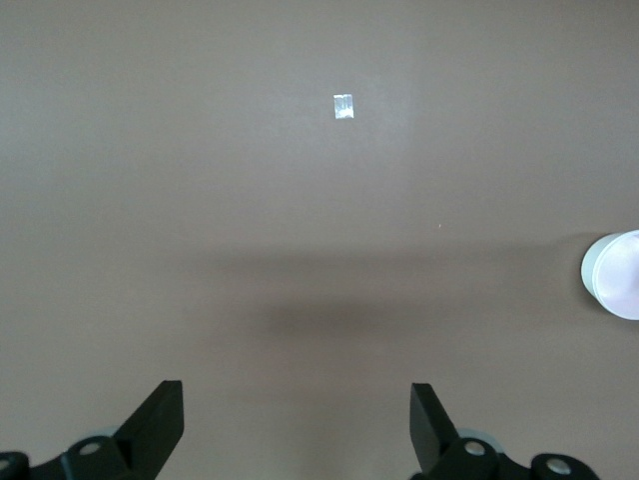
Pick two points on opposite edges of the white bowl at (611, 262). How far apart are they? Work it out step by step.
Physical size ≈ 10.4 cm
Edges: (610, 235), (610, 311)
Apparent size = 311 − 235 = 76 px
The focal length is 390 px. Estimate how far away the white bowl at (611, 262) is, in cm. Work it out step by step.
Depth = focal length × physical size / apparent size = 390 × 10.4 / 76 = 53.4 cm
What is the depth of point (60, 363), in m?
0.588
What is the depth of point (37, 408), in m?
0.602
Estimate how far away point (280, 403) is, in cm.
58.7
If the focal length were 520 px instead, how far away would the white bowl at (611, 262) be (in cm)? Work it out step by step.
Depth = focal length × physical size / apparent size = 520 × 10.4 / 76 = 71.2 cm
